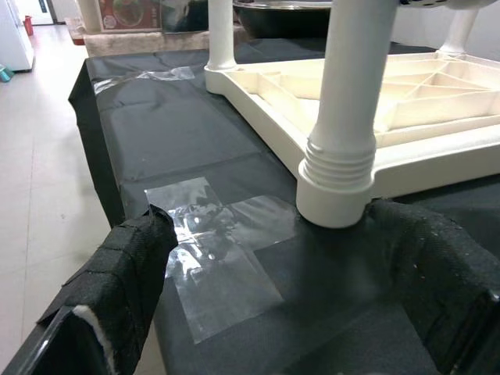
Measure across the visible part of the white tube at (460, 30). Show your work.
Real size ≈ 3.6 cm
Edge pixels: (450, 27), (469, 33)
Size in the image = sqrt((469 - 450)^2 + (33 - 27)^2) = 20 px
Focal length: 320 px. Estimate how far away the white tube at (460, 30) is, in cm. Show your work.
Distance = focal length * real size / size in the image = 320 * 3.6 / 20 = 57.6 cm
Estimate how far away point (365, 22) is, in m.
0.17
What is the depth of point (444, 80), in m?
0.48
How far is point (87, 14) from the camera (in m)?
0.99
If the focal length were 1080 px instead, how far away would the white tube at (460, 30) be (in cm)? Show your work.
Distance = focal length * real size / size in the image = 1080 * 3.6 / 20 = 194.4 cm
